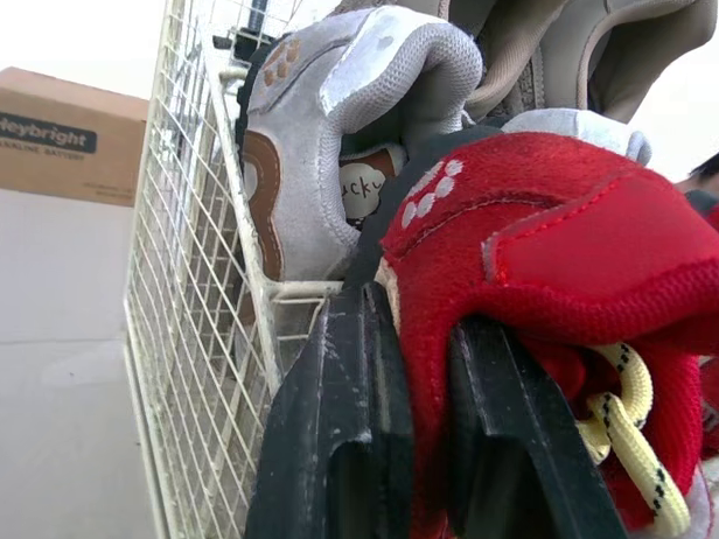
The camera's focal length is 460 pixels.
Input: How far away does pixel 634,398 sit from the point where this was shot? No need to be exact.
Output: Roughly 3 inches
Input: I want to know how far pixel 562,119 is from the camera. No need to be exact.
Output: Roughly 6 inches
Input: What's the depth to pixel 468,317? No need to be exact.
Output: Roughly 3 inches
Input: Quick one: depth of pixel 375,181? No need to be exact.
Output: Roughly 5 inches
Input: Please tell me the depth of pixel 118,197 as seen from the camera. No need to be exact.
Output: Roughly 16 inches
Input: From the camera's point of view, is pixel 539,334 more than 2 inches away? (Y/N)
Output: Y
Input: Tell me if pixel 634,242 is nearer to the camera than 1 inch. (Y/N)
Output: N
